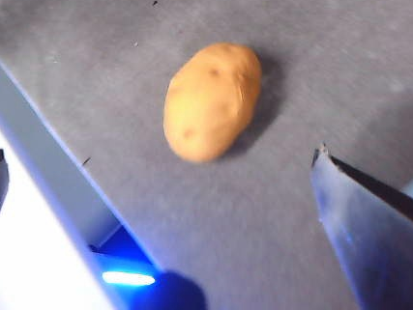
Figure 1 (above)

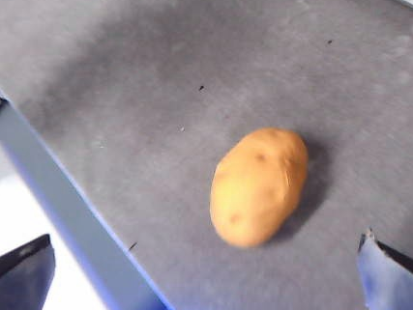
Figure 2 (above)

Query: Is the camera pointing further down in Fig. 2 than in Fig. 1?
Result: no
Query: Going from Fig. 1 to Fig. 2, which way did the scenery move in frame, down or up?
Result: down
